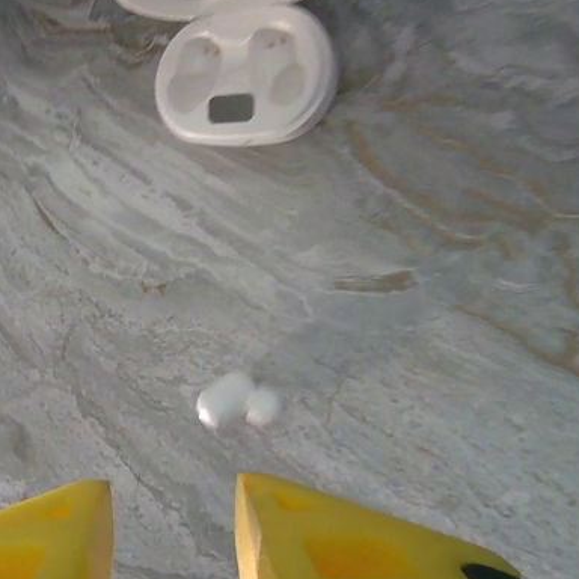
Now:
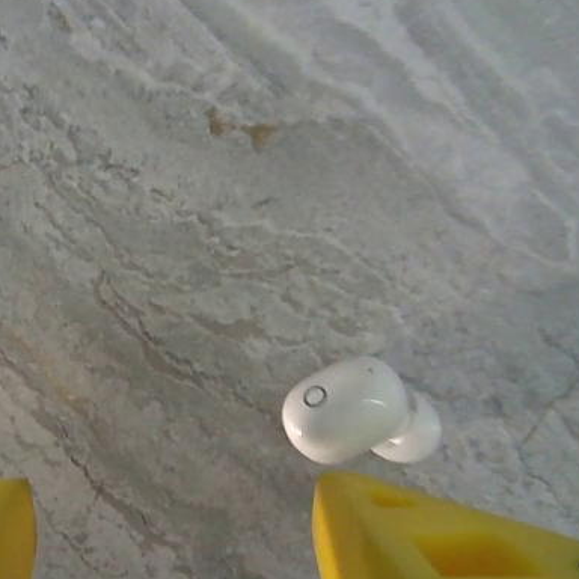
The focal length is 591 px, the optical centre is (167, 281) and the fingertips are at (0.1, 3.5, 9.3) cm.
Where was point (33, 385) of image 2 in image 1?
[102, 424]
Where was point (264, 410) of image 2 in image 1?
[197, 423]
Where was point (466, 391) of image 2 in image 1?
[286, 397]
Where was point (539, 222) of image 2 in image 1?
[287, 300]
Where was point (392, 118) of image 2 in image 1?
[210, 268]
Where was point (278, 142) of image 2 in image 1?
[169, 290]
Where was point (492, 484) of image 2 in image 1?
[319, 453]
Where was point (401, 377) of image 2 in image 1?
[253, 394]
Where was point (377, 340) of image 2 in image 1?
[235, 376]
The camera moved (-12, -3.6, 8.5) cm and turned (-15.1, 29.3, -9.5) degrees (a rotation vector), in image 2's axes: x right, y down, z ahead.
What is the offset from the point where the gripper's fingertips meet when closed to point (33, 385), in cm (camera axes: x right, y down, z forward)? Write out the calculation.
Same point in image 1: (102, 424)
Lens distortion: small
Without the rotation = (102, 424) rotated by (15.1, -29.3, 9.5) degrees = (-264, 232)
Disparity in x = -264 - 33 = -297 px
Pixels from centre = -264 - 167 = -431 px
Depth = (focal length · move right - pixels from centre · move ahead) / disparity = (591 · (-12) - (-431) · 8.5) / (-297) = (-7092 - (-3663.5)) / (-297) = -3428.5 / (-297) = 11.5 cm
Right of the camera = (x - centre x) · depth / focal length = (33 - 167) · 11.5 / 591 = -2.6 cm
Down from the camera = (y - centre y) · depth / focal length = (385 - 281) · 11.5 / 591 = 2.0 cm
Offset = (right, down, depth) - fingertips = (-2.6, 2.0, 11.5) - (0.1, 3.5, 9.3) = (-2.7, -1.5, 2.2) cm
If I closed now, would that point be between the fingertips? no
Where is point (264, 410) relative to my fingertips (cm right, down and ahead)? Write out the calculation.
Same point in image 1: (197, 423)
Lens distortion: small
Without the rotation = (197, 423) rotated by (15.1, -29.3, 9.5) degrees = (-137, 245)
Disparity in x = -137 - 264 = -401 px
Pixels from centre = -137 - 167 = -304 px
Depth = (focal length · move right - pixels from centre · move ahead) / disparity = (591 · (-12) - (-304) · 8.5) / (-401) = (-7092 - (-2584)) / (-401) = -4508 / (-401) = 11.2 cm
Right of the camera = (x - centre x) · depth / focal length = (264 - 167) · 11.2 / 591 = 1.8 cm
Down from the camera = (y - centre y) · depth / focal length = (410 - 281) · 11.2 / 591 = 2.4 cm
Offset = (right, down, depth) - fingertips = (1.8, 2.4, 11.2) - (0.1, 3.5, 9.3) = (1.7, -1.1, 1.9) cm
If I closed now, would that point be between the fingertips? no
